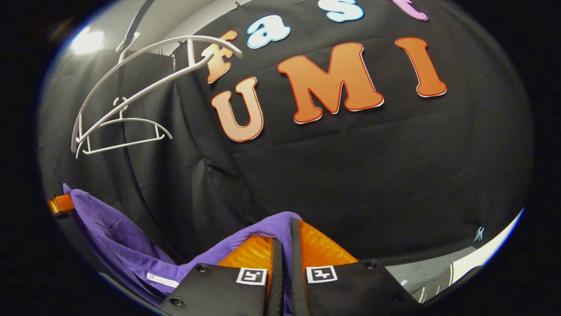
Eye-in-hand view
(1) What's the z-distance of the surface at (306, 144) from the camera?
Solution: 71.3cm.
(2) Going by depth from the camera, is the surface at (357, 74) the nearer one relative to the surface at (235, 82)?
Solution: Yes.
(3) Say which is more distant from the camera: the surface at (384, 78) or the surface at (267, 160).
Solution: The surface at (267, 160).
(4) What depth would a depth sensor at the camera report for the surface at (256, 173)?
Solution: 88.5cm.
